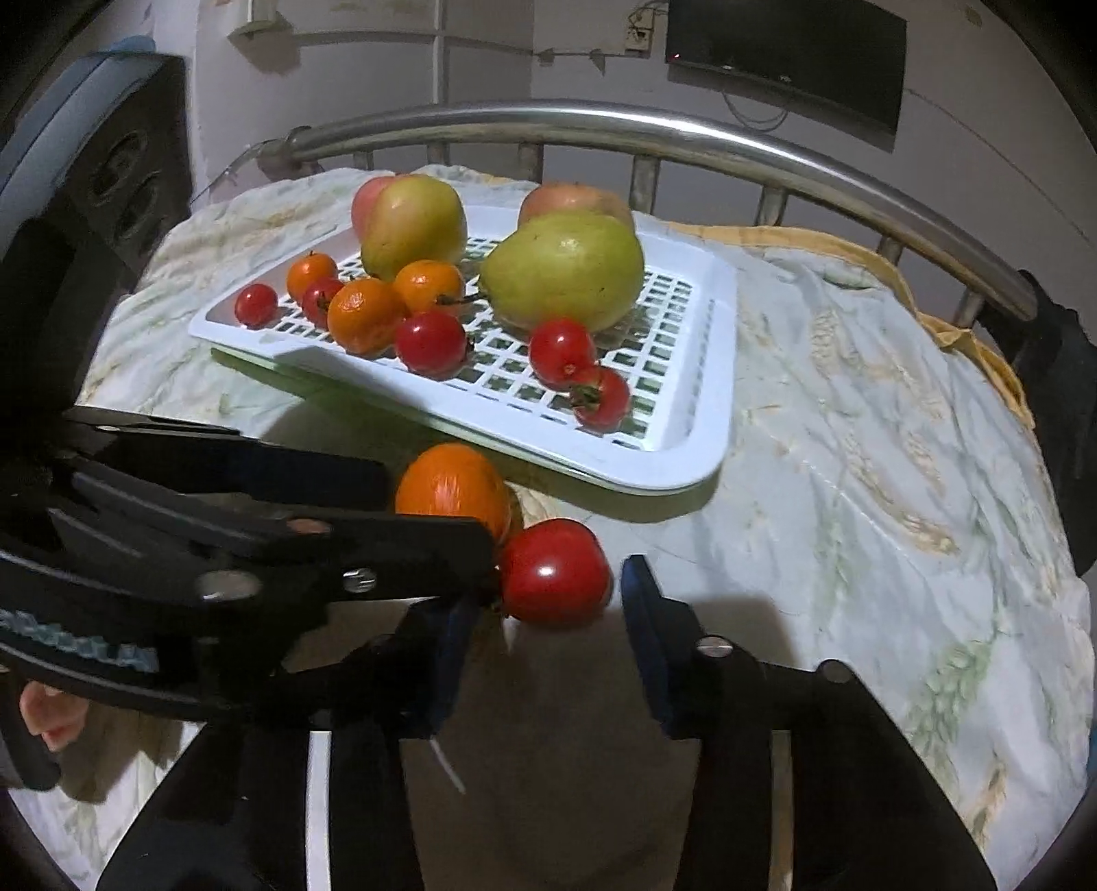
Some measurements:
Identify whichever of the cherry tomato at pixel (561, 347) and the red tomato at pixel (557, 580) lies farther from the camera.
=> The cherry tomato.
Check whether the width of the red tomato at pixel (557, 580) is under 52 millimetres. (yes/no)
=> Yes.
